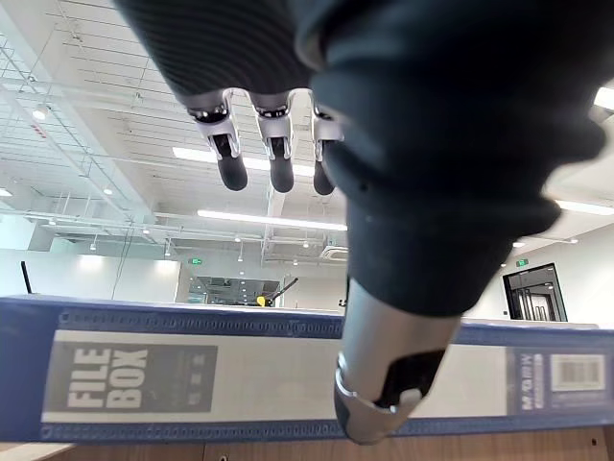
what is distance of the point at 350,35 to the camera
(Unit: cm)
4.6 centimeters
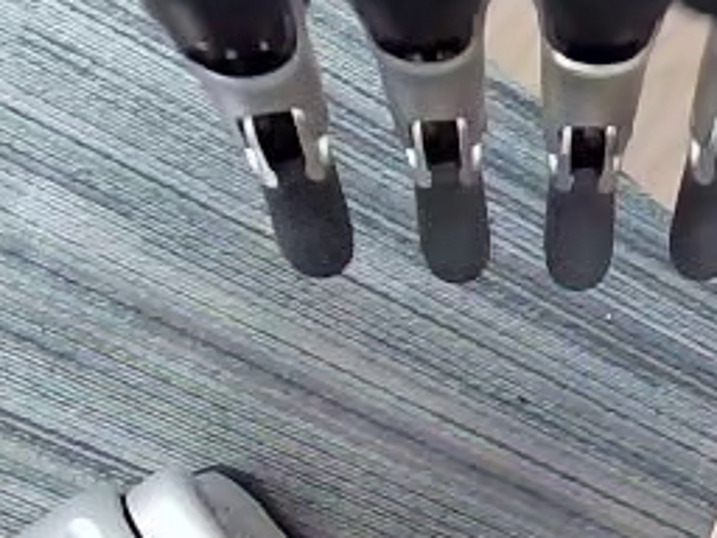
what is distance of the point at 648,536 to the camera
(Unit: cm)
60.3 centimeters
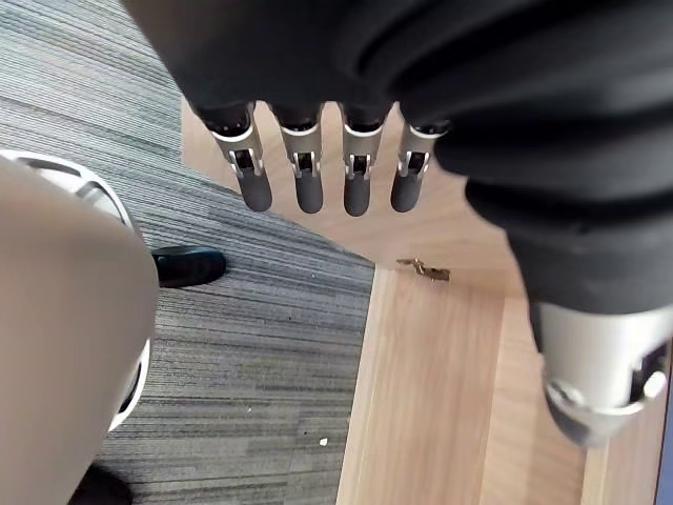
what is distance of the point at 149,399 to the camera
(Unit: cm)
53.3 centimeters
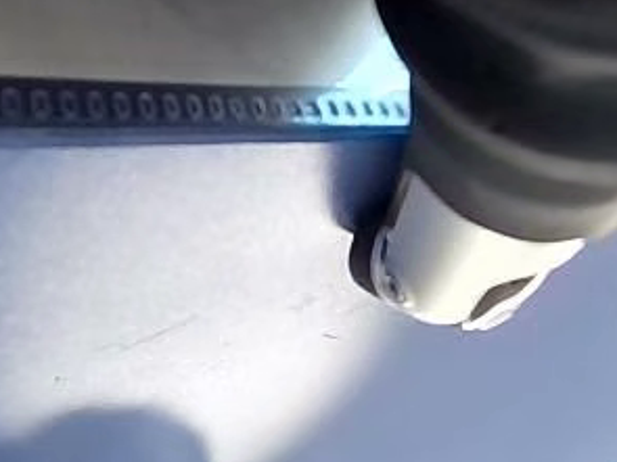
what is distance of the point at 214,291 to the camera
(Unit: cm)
11.7 centimeters
